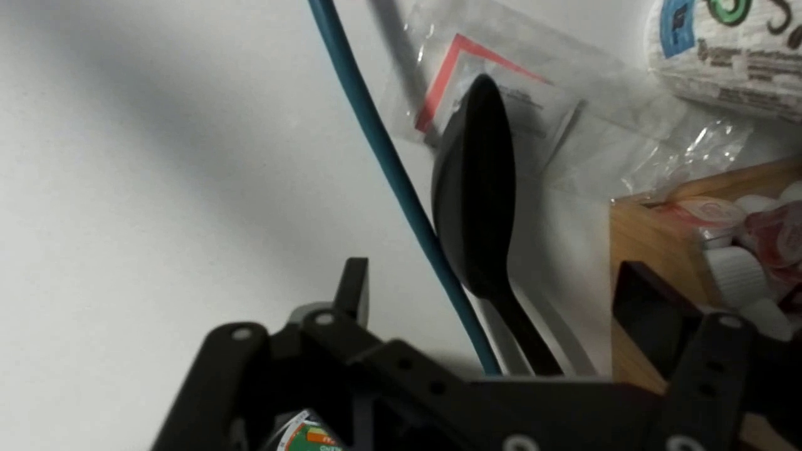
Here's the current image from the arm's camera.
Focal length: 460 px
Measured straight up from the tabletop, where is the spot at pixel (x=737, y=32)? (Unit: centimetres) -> roughly 5.6 cm
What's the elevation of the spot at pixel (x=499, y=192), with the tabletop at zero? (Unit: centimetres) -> roughly 3.4 cm
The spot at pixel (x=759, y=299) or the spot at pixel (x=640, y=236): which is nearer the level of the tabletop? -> the spot at pixel (x=640, y=236)
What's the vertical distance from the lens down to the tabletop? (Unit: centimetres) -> roughly 20.7 cm
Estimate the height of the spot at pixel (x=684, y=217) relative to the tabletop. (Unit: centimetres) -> roughly 2.4 cm
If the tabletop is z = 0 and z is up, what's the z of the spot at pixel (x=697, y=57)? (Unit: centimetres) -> roughly 3.6 cm
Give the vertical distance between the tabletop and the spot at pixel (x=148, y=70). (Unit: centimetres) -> roughly 0.0 cm
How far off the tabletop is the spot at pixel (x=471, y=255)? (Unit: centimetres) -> roughly 4.0 cm
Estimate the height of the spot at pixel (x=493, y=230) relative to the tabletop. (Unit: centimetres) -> roughly 3.5 cm
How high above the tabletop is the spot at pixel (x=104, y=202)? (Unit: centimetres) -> roughly 0.0 cm
